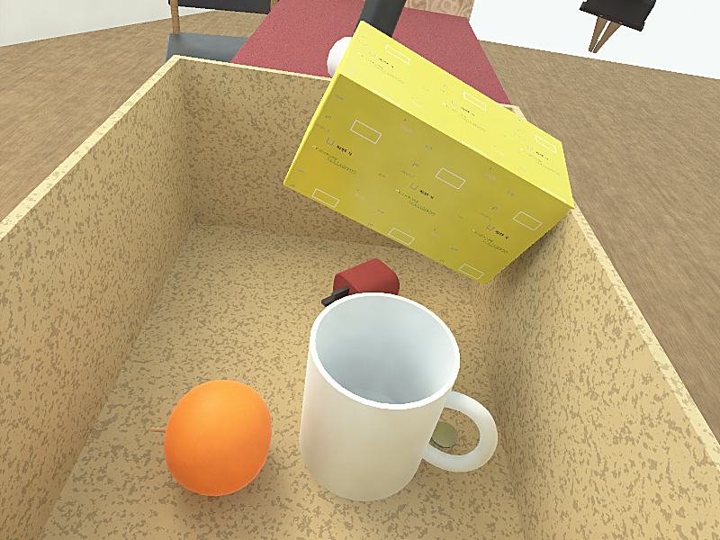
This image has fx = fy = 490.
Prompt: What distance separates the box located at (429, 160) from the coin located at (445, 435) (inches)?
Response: 7.8

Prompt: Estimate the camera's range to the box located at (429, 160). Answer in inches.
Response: 11.7

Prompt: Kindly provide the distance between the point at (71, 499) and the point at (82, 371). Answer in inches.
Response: 2.9

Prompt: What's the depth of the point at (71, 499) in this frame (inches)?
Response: 11.5

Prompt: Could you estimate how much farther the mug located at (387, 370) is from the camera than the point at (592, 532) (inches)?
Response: 4.6

